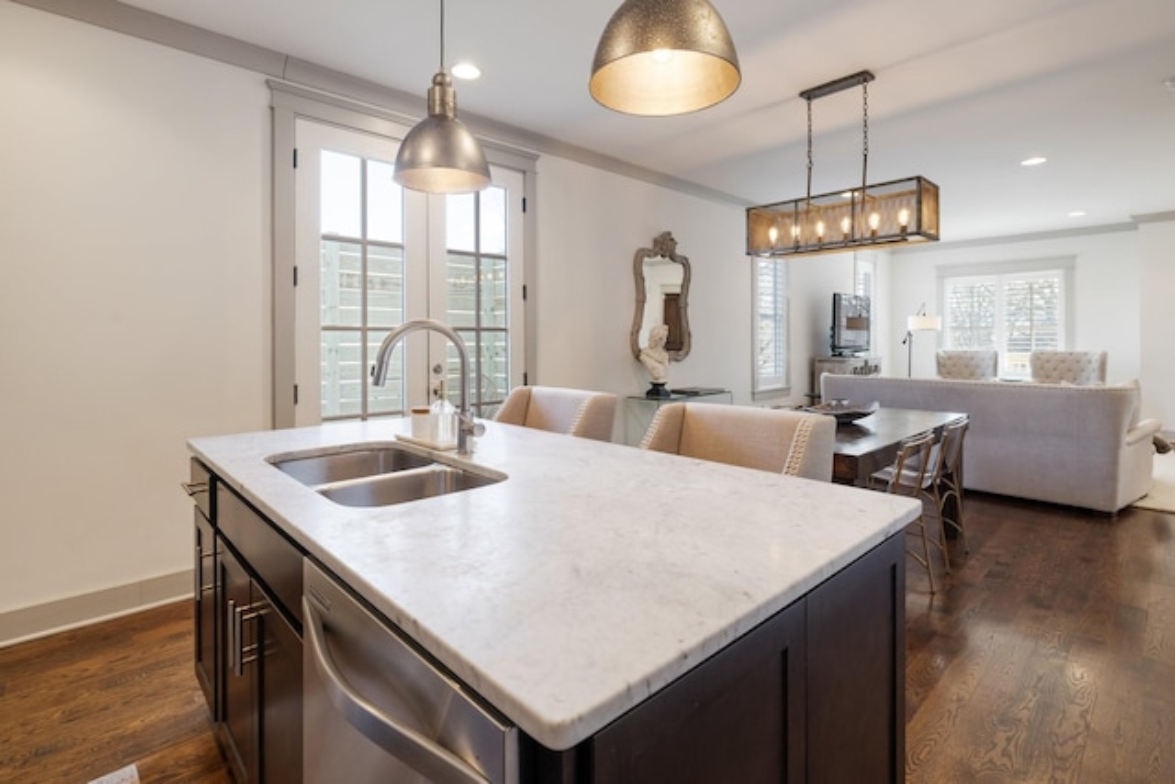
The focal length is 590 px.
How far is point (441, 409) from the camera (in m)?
1.766
